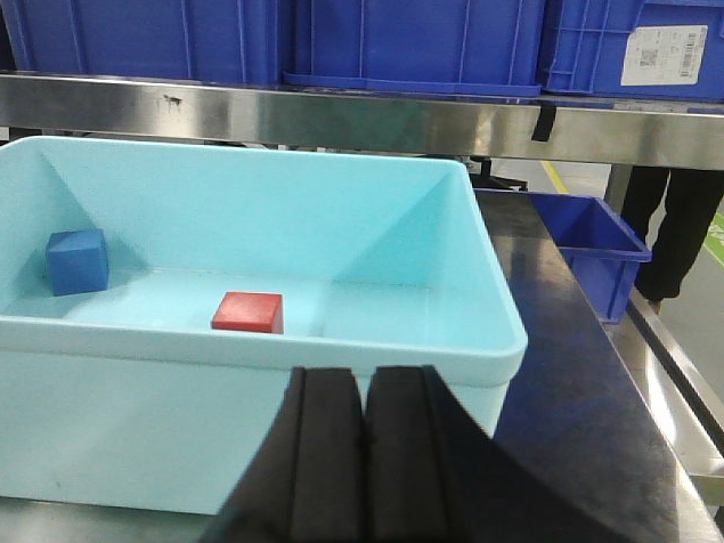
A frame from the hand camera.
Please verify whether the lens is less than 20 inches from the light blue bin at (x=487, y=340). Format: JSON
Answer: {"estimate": true}
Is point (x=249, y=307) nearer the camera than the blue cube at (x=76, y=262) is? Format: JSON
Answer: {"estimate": true}
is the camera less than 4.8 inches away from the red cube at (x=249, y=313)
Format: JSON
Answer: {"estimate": false}
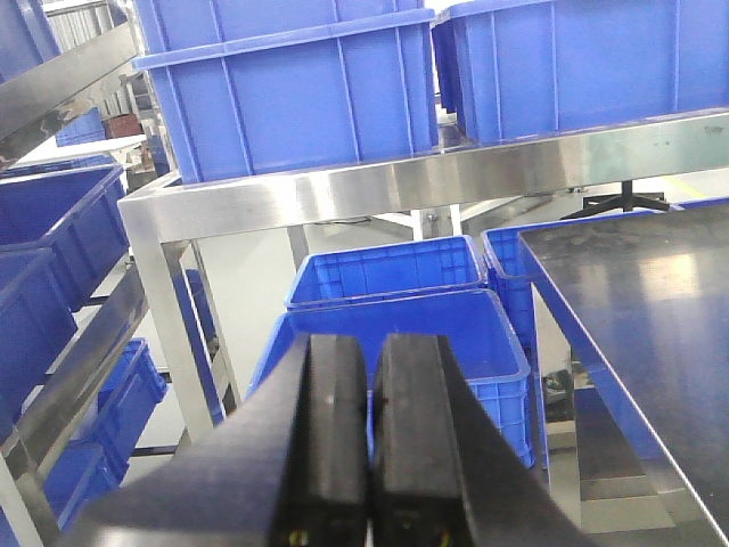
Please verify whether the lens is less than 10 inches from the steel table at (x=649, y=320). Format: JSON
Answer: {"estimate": false}
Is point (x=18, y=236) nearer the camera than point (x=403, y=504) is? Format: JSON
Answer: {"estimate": false}
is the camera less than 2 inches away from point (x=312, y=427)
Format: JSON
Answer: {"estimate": false}
